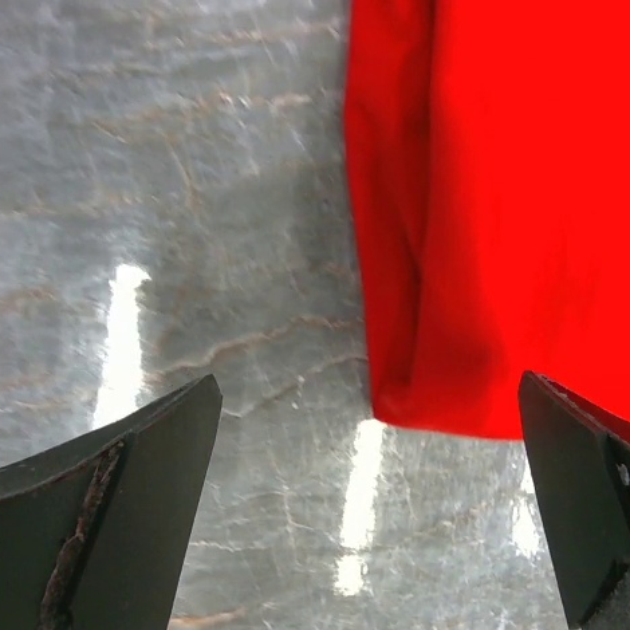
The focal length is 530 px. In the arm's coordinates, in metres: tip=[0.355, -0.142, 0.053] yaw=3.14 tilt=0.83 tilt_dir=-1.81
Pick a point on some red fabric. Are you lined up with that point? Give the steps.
Red fabric: pixel (629, 134)
Spot straight below the gripper: (339, 366)
Gap right in the picture: about 0.101 m
Gap up in the picture: about 0.083 m
Picture right, in the arm's axes = (cos(yaw), sin(yaw)) = (cos(3.14), sin(3.14)) = (-1.000, 0.002)
Picture up, in the arm's axes = (-sin(yaw), cos(yaw)) = (-0.002, -1.000)
Move = gap right * picture right + gap up * picture up = 0.101 * (-1.000, 0.002) + 0.083 * (-0.002, -1.000) = (-0.101, -0.083) m
Goal = tip + move = (0.355, -0.142) + (-0.101, -0.083) = (0.254, -0.225) m
Length of the move = sqrt((-0.101)^2 + (-0.083)^2) = 0.131 m
Lined up (within 0.02 m)? 0.131 >= 0.02, so no
